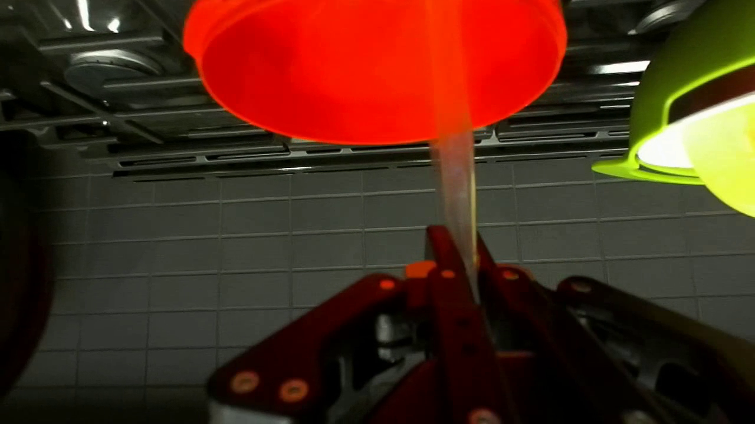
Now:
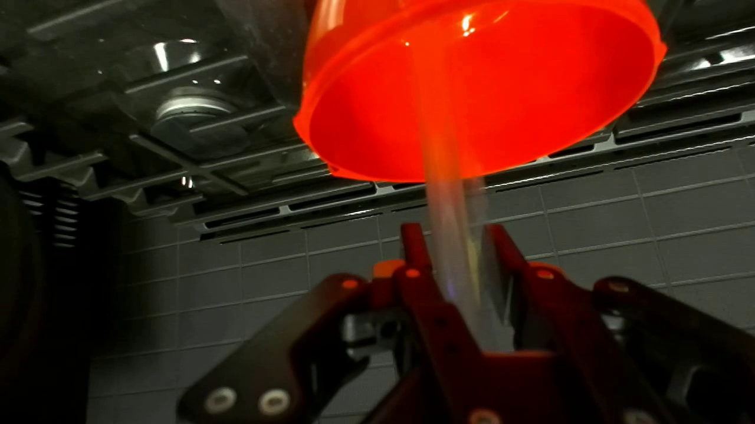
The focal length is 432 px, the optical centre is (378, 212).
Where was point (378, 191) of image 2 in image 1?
[292, 153]
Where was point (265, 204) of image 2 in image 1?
[182, 152]
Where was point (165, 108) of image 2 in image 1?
[80, 62]
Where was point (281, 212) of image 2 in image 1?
[197, 160]
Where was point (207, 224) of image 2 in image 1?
[122, 162]
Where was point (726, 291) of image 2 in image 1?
[561, 271]
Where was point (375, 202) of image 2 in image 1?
[288, 162]
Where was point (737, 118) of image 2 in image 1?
[593, 134]
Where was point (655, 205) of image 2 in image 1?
[523, 196]
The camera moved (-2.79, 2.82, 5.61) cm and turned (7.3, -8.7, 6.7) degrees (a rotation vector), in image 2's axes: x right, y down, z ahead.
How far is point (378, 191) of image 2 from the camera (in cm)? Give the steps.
Match in image 1: (292, 153)
Lens distortion: small
Corrected for the turn = (292, 153) rotated by (-7.3, 8.7, -6.7) degrees = (356, 215)
Shift in y = 215 − 191 = 24 px
Pixels from centre = 215 − 212 = 3 px
Depth = (focal length × move down − pixels from centre × move ahead) ÷ shift = (432 × 2.82 − 3 × 5.61) ÷ 24 = (1218.24 − 16.83) ÷ 24 = 1201.41 ÷ 24 = 50.1 cm
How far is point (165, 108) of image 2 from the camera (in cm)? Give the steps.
Match in image 1: (80, 62)
Lens distortion: small
Corrected for the turn = (80, 62) rotated by (-7.3, 8.7, -6.7) degrees = (165, 159)
Shift in y = 159 − 108 = 51 px
Pixels from centre = 159 − 212 = -53 px
Depth = (focal length × move down − pixels from centre × move ahead) ÷ shift = (432 × 2.82 − (-53) × 5.61) ÷ 51 = (1218.24 − (-297.33)) ÷ 51 = 1515.57 ÷ 51 = 29.7 cm
